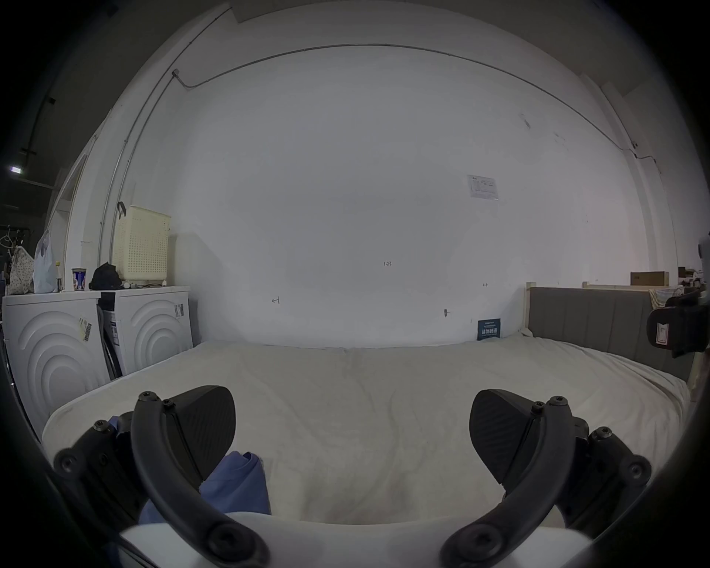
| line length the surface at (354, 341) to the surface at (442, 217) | 881 millimeters |
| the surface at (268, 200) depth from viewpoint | 1160 millimeters |
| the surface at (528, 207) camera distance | 1110 millimeters |
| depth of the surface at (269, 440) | 360 millimeters |
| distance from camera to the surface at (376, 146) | 1135 millimeters |
